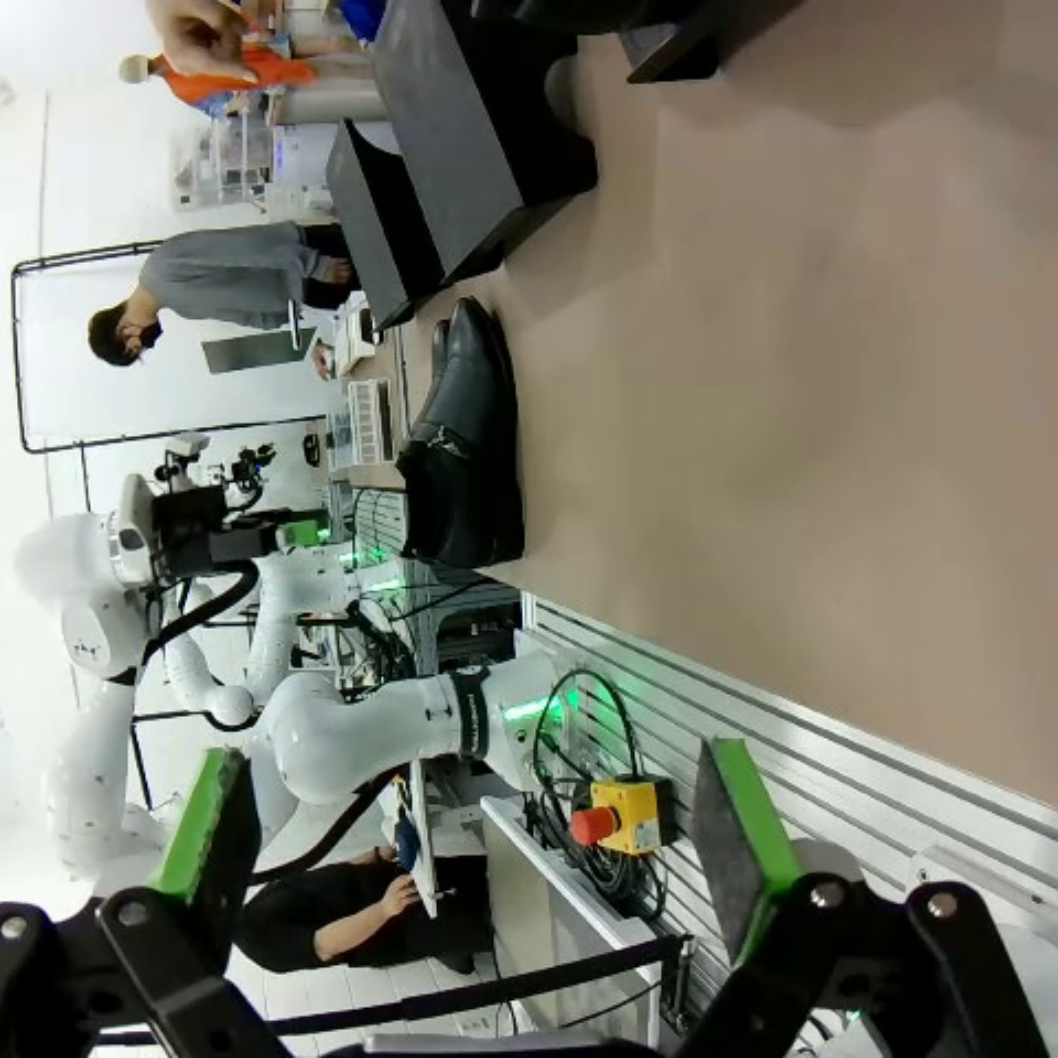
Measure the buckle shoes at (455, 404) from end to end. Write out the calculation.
Real size: about 26.2 cm
Opposite edges: (451, 314), (464, 567)
Apparent size = sqrt((464 - 451)^2 + (567 - 314)^2) = 253 px
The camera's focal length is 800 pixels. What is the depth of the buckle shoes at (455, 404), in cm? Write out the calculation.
Distance = focal length * real size / apparent size = 800 * 26.2 / 253 = 82.8 cm
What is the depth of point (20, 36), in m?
4.030
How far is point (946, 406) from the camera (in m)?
0.271
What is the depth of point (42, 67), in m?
4.439
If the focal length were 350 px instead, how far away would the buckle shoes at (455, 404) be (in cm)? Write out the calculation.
Distance = focal length * real size / apparent size = 350 * 26.2 / 253 = 36.2 cm
